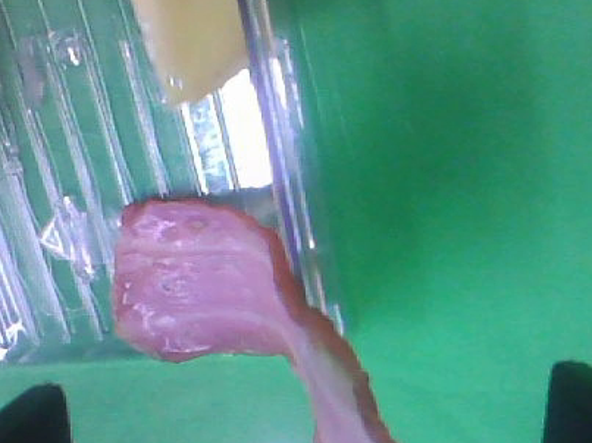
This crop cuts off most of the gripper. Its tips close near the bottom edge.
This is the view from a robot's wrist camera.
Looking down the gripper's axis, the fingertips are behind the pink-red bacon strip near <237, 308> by 7.4 cm.
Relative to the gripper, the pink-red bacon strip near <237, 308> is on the left.
